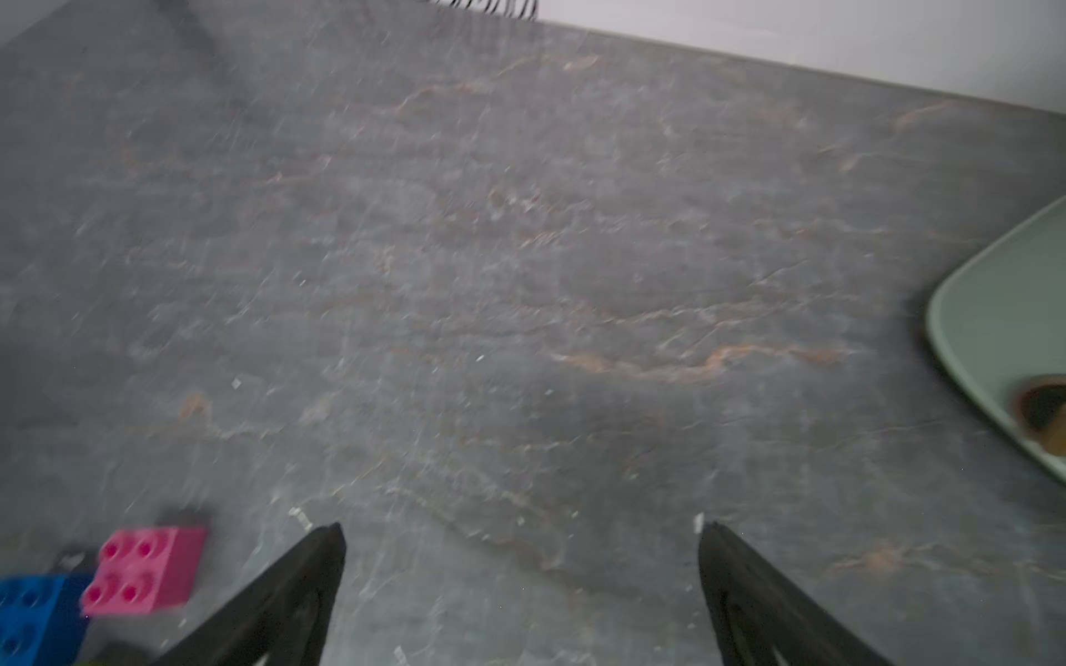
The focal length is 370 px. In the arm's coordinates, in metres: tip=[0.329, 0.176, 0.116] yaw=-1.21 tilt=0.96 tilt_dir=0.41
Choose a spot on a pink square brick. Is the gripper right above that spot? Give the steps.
Pink square brick: pixel (146, 572)
Where the gripper would land: (539, 548)
Error right in the image: about -0.180 m
Error up in the image: about -0.011 m
Image right, in the arm's axes = (cos(yaw), sin(yaw)) = (cos(-1.21), sin(-1.21)) = (0.353, -0.936)
Image up, in the arm's axes = (-sin(yaw), cos(yaw)) = (0.936, 0.353)
Move = error right * image right + error up * image up = -0.180 * (0.353, -0.936) + (-0.011) * (0.936, 0.353) = (-0.074, 0.165) m
Goal = tip + move = (0.329, 0.176) + (-0.074, 0.165) = (0.255, 0.341) m
Length of the move = sqrt((-0.074)^2 + 0.165^2) = 0.181 m
Lined up (within 0.02 m)? 0.181 >= 0.02, so no
